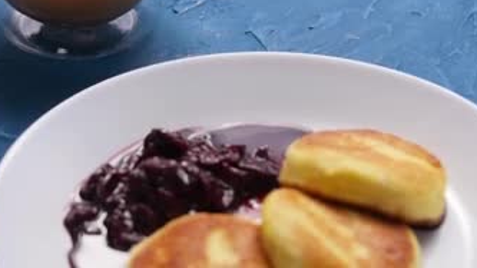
How long is the blueberry jam at its longest point (millimetres)? Roughly 93 millimeters.
Report the depth value at the blueberry jam. (in millimetres) 588 millimeters, roughly.
I'm trying to figure out if the golden-brown pancake at (368, 174) or the cup base is closer to the camera. Which? Closer: the golden-brown pancake
Next: overall length of the golden-brown pancake at (368, 174). (in millimetres) close to 57 millimeters
